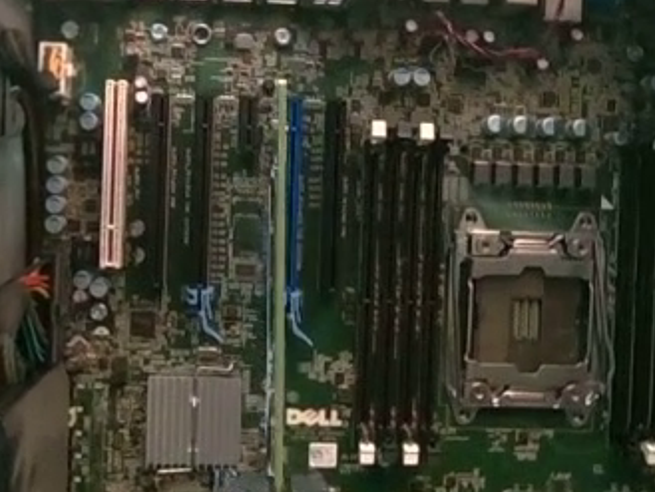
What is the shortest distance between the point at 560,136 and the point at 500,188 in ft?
0.13

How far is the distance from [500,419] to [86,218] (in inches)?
8.69

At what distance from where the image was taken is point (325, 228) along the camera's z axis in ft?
1.22

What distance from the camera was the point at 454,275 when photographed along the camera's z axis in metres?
0.38

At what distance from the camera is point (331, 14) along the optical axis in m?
0.37

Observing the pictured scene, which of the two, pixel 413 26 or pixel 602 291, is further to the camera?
pixel 602 291

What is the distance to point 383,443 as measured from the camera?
0.38 meters

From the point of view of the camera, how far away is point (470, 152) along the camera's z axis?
38.3 centimetres

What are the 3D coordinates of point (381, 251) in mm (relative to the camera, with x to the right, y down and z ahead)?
(25, 2, 378)

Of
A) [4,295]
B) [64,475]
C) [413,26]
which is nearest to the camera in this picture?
[4,295]

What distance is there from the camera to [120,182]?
34.8 cm

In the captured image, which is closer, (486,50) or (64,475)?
(64,475)

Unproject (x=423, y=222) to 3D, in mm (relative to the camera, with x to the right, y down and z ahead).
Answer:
(45, -12, 380)

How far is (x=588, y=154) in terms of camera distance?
39.1cm

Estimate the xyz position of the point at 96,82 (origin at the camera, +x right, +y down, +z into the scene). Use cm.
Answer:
(-10.9, -7.7, 35.6)

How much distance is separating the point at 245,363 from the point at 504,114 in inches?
6.76

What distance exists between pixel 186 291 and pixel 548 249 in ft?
0.56

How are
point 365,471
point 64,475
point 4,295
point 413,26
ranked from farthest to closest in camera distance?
point 365,471
point 413,26
point 64,475
point 4,295

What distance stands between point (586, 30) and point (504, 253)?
115 millimetres

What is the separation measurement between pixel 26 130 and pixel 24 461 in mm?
152

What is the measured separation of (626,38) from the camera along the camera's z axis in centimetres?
39.0

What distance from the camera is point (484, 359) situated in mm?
388

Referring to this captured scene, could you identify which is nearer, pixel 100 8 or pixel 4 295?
pixel 4 295
